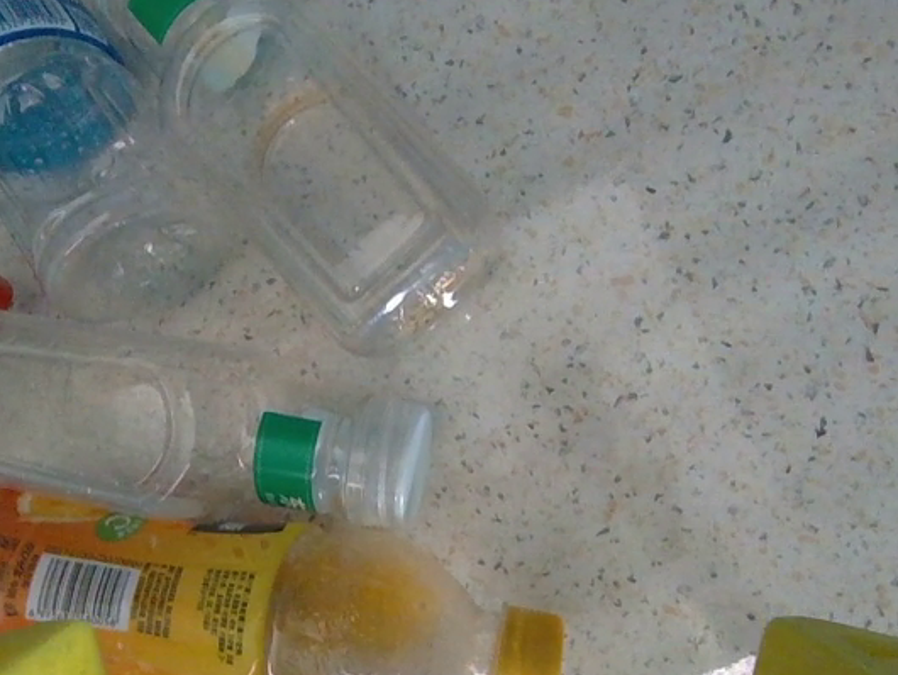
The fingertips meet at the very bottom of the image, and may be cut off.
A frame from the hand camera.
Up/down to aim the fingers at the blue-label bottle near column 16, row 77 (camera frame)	up
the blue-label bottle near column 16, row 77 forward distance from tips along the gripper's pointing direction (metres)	0.154
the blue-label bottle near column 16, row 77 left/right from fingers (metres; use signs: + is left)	+0.123
